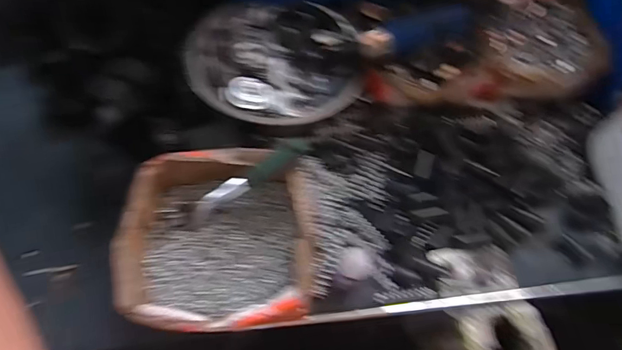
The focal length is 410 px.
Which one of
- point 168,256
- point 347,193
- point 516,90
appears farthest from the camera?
point 516,90

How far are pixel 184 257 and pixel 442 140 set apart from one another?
0.29 meters

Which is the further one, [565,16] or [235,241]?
[565,16]

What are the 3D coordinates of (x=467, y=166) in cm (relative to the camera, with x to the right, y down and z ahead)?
(16.7, -0.9, 44.2)

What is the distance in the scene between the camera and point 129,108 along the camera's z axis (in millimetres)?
418

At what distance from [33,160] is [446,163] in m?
0.46

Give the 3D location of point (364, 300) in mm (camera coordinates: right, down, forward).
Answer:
(51, 120, 399)

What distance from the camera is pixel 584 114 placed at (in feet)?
1.61

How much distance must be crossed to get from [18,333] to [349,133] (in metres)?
0.33

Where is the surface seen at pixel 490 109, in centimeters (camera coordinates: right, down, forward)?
(21.2, -7.7, 48.7)

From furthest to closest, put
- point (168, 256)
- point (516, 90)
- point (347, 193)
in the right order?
point (516, 90) > point (347, 193) > point (168, 256)

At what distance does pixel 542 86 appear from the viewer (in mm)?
473

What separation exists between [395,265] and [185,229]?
0.21 m

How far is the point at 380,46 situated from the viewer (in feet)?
1.35

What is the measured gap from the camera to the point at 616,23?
46.8cm

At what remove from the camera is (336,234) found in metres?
0.41

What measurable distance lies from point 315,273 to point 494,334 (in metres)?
0.17

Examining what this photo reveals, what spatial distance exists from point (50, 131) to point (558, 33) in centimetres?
61.5

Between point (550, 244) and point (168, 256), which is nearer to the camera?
point (168, 256)

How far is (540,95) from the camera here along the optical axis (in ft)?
1.58

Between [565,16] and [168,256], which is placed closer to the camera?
[168,256]

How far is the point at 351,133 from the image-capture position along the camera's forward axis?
45.0 cm

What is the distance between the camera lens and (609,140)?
1.428ft
